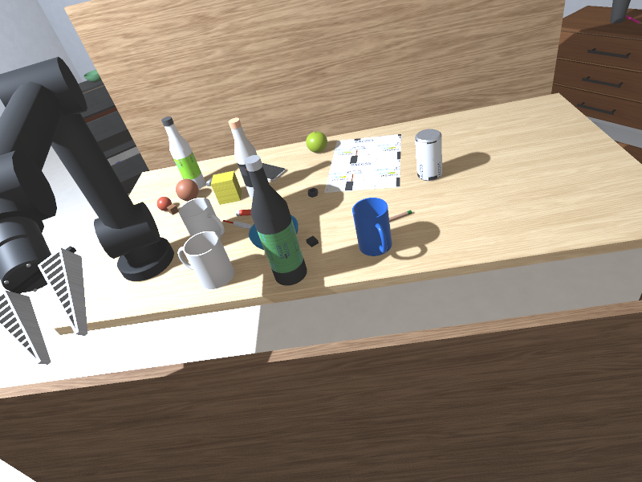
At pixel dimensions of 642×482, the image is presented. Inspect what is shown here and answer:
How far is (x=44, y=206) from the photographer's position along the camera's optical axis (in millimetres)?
633

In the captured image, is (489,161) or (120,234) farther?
(489,161)

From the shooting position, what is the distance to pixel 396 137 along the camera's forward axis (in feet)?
4.47

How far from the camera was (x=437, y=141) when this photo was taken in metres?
1.08

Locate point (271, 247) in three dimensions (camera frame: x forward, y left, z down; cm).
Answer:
(88.4, 10.2, 1.4)

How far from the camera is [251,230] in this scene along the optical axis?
1.07m

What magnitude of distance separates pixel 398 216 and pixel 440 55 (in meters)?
0.65

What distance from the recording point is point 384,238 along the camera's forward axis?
2.947 feet

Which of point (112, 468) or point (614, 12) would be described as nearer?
point (112, 468)

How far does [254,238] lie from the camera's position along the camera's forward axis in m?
1.07

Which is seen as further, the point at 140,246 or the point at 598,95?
the point at 598,95

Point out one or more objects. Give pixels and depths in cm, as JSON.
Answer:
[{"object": "mug", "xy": [209, 263], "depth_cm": 94.5}, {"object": "bottle", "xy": [275, 227], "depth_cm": 85.0}, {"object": "block", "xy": [226, 187], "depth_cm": 122.8}]

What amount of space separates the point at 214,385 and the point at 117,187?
53.3 cm

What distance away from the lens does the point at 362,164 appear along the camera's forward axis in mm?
1280

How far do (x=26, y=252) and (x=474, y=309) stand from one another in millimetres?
1385

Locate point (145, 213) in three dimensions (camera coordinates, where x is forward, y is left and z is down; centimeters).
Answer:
(103.2, 42.2, -6.7)

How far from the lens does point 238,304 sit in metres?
0.96

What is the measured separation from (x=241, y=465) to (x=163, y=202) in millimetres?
761
